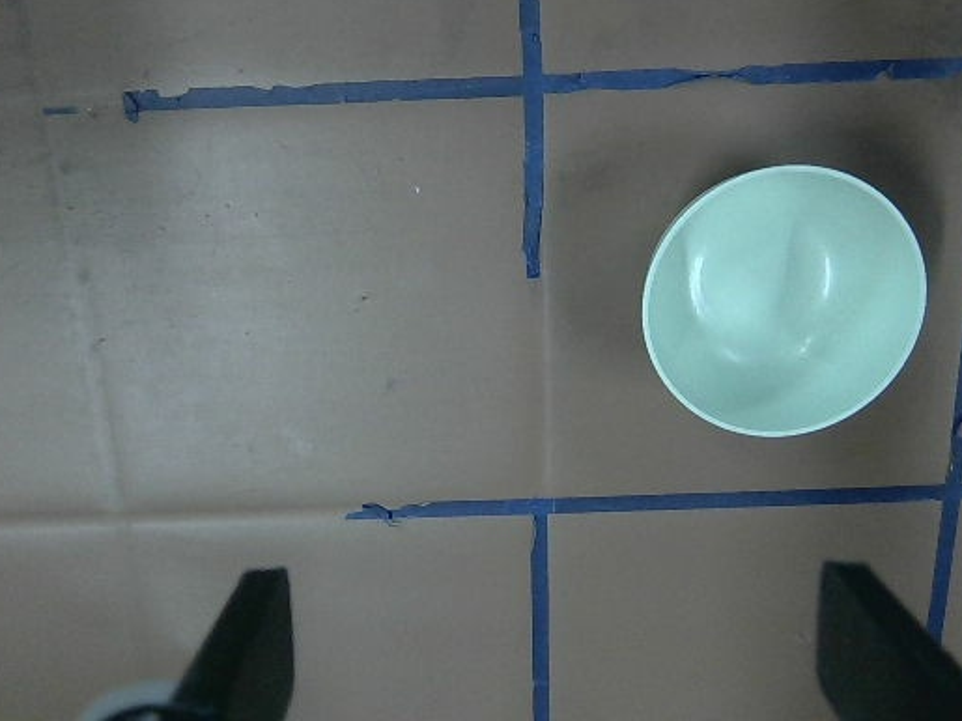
What's the horizontal offset of the light blue bowl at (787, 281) from the tool tip in this view, in mm? Roughly is fine.
=> right by 147 mm
How far forward must the end effector still travel before its fingertips come level with the light blue bowl, in mm? Roughly is fine.
=> 302 mm
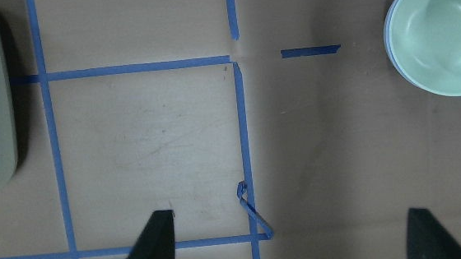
What's the horizontal offset of the light blue bowl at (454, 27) from the tool tip in this view, in mm? Roughly is fine.
=> right by 218 mm
How far forward must the end effector still travel before its fingertips come level with the light blue bowl, in mm? Roughly is fine.
=> 309 mm
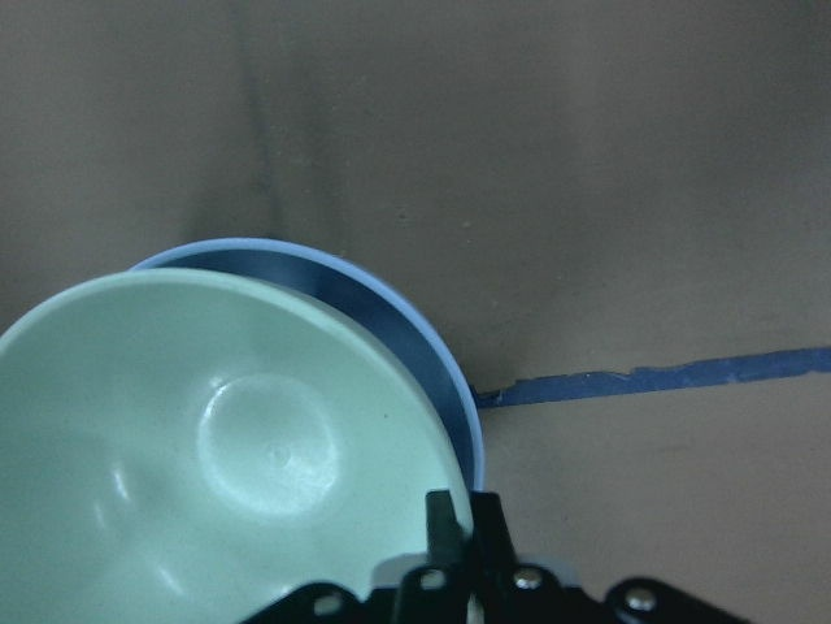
What's the horizontal offset of the light blue bowl at (333, 280) from the tool tip in this view, in mm? Roughly is fine.
=> left by 42 mm
How far forward must the end effector still travel before its fingertips come level with the light blue bowl at (333, 280), in mm? Roughly is fine.
=> 56 mm
